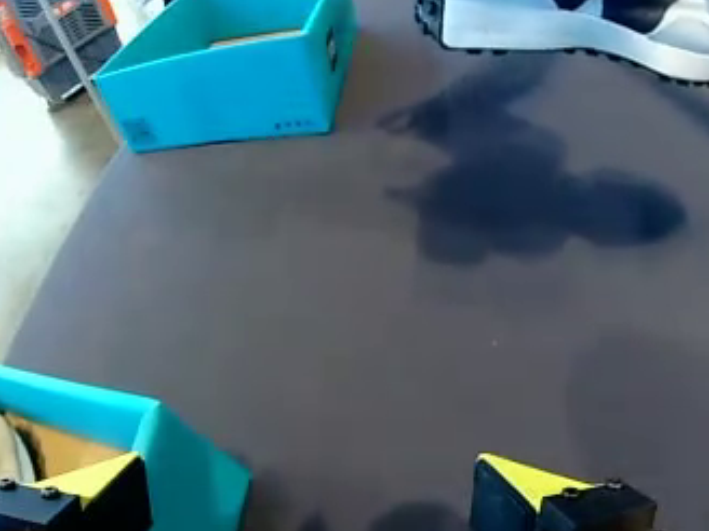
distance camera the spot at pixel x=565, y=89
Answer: 577 millimetres.
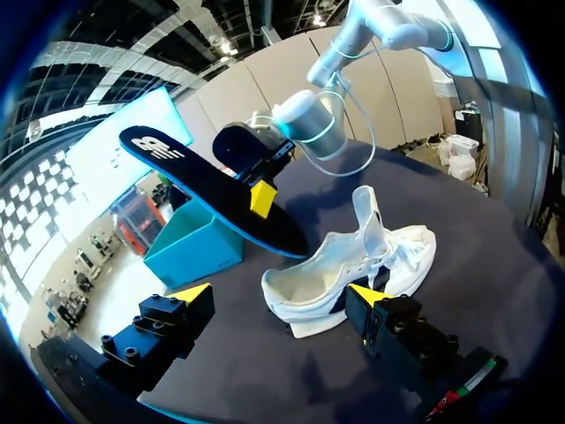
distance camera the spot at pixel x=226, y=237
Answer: 456 millimetres.
